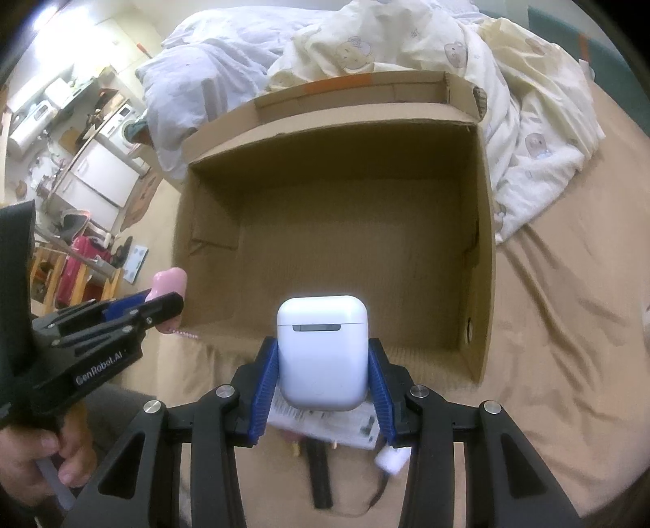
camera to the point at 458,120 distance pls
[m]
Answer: 0.131 m
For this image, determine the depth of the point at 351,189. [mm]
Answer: 264 mm
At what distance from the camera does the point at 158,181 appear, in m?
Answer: 1.740 m
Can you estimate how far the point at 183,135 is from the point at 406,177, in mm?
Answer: 459 mm
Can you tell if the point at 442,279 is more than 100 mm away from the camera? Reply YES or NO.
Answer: YES
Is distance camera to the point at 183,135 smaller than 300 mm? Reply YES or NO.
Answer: NO
